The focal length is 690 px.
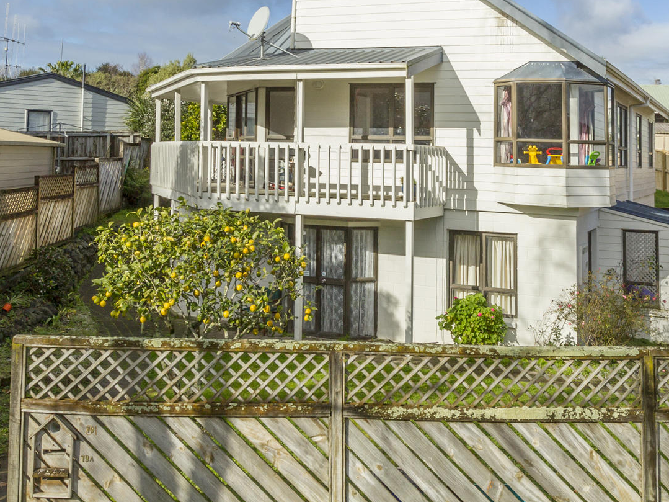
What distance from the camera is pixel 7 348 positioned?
11746 millimetres

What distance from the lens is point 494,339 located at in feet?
39.1

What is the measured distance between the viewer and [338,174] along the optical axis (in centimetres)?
1281

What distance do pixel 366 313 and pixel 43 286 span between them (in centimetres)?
686

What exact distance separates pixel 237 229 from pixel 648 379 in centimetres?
646

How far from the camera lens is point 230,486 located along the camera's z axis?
5.24m

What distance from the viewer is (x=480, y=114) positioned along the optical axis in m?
13.1

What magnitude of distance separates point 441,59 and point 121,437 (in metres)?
10.3

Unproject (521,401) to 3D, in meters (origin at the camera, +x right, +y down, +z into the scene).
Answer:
(1.42, 1.13, 5.11)

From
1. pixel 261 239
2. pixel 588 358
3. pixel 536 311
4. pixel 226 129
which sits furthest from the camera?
pixel 226 129

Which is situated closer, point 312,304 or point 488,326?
point 488,326

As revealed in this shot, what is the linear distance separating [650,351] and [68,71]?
56.0 m

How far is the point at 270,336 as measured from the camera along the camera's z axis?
547 inches

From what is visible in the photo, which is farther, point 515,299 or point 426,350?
point 515,299

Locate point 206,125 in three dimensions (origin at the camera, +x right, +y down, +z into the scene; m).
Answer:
(-2.73, -2.71, 14.94)

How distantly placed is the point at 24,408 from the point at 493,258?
31.5 ft

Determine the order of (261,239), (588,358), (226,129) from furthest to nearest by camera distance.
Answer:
(226,129) > (261,239) > (588,358)

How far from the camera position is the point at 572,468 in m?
5.07

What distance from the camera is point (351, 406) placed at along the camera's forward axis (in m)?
5.18

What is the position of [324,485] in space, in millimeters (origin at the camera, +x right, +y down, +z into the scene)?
(-59, 1741, 5221)

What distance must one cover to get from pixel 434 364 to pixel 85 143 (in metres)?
28.5

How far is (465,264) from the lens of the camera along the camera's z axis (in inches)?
530

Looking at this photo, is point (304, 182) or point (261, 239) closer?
point (261, 239)
